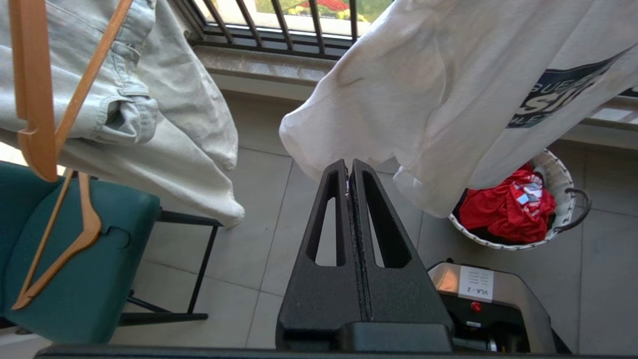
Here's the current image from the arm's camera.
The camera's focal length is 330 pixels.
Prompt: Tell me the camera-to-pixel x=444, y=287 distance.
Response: Approximately 0.966 meters

